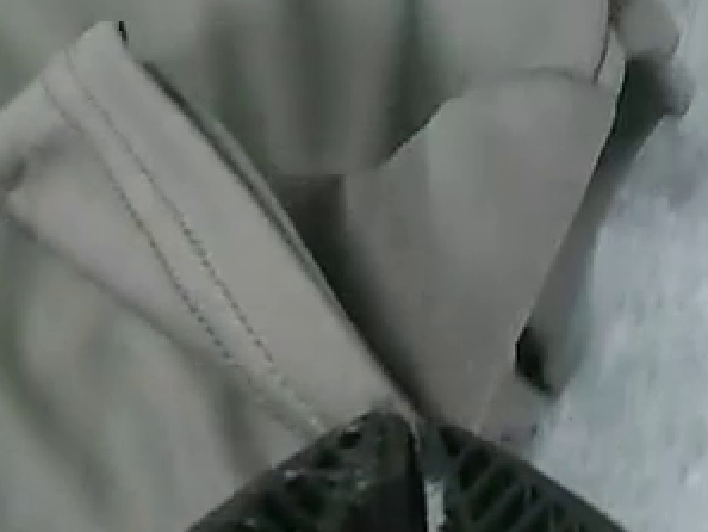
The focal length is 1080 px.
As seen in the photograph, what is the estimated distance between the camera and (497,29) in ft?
0.744

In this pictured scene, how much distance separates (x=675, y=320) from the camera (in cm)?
26.2

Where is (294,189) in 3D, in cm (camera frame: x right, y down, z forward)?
(-1.3, -1.7, 24.0)

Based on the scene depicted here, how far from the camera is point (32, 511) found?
26.1cm

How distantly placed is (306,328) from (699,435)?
0.434 feet

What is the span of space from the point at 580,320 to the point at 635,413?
28 mm

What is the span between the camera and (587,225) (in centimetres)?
25.5

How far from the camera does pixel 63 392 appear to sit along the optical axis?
25.8 cm

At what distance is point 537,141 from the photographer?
21.2cm

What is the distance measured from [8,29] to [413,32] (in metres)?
0.088

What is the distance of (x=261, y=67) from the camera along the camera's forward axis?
0.241 m

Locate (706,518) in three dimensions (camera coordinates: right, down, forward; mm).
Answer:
(90, 65, 270)

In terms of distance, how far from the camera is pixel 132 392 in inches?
9.97

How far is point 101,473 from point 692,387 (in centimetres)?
14.3

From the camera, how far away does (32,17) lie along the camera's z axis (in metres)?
0.248

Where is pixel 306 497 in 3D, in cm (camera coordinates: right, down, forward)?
(-0.5, 2.4, 11.4)

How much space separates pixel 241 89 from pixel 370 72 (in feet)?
0.093
